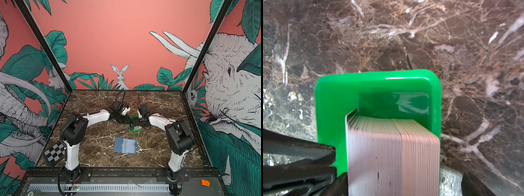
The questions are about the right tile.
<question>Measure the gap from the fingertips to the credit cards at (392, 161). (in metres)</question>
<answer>0.030</answer>
